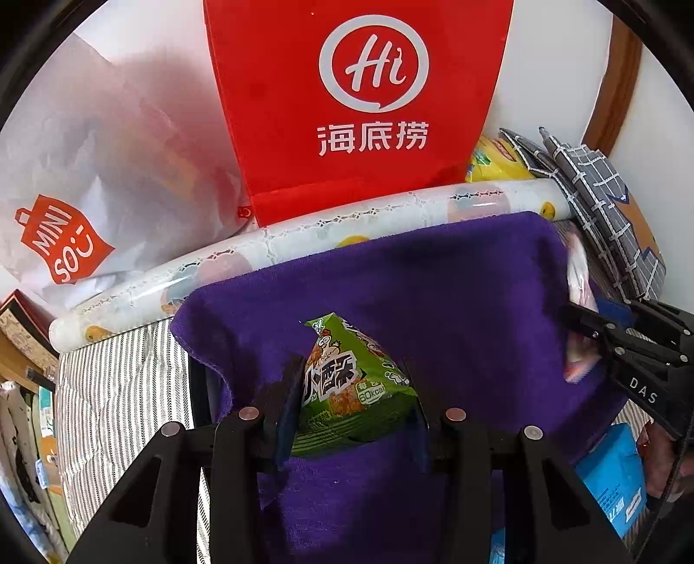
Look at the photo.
Given 10 centimetres, is pixel (486, 359) nearer the camera than that?
Answer:
no
For pixel (160, 465) and pixel (338, 479), whose distance to the camera is larger?
Answer:
pixel (338, 479)
From the camera, how far is pixel (316, 136)? (in centimetres) Roughly is fine. Don't use digits.
Answer:
eighteen centimetres
quick q: pixel (316, 280) farther from cam than pixel (365, 429)?
Answer:
yes
